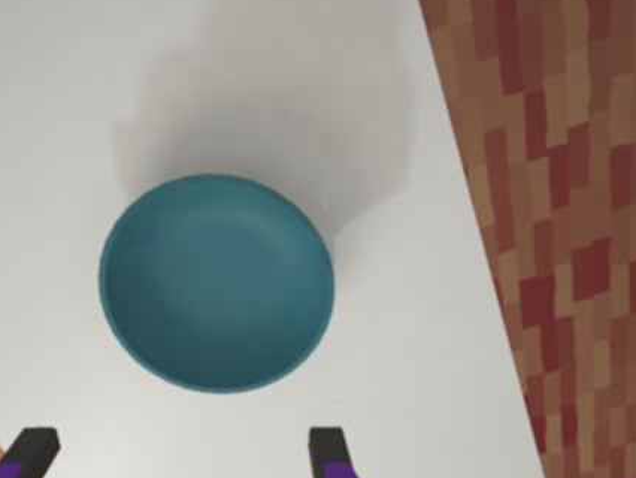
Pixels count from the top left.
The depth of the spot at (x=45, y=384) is 189 millimetres.
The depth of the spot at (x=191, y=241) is 177 millimetres.
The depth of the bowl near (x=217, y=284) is 184 millimetres.
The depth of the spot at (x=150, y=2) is 156 millimetres.
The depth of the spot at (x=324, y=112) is 175 millimetres.
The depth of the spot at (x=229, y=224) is 177 millimetres.
